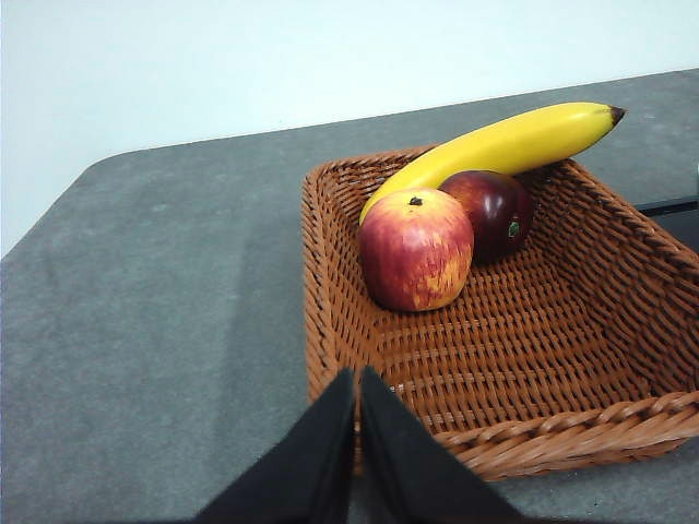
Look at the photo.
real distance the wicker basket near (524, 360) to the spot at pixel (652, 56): 63.2 centimetres
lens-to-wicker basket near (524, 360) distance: 27.2 centimetres
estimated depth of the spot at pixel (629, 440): 17.2 centimetres
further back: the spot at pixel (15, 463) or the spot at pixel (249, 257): the spot at pixel (249, 257)
